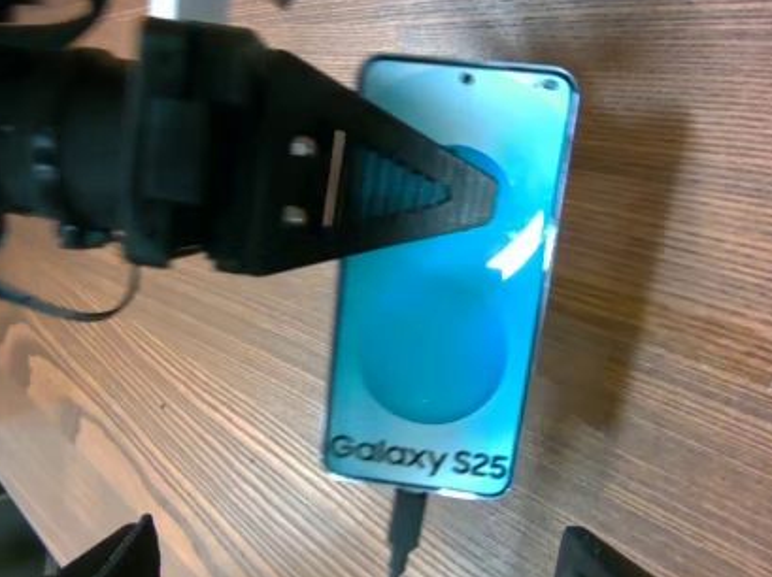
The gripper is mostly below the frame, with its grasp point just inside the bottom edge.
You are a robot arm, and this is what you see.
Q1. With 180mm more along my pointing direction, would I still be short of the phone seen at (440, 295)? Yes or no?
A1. no

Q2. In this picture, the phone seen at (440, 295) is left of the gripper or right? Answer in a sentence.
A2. The lateral correction needed for the phone seen at (440, 295) is to the right.

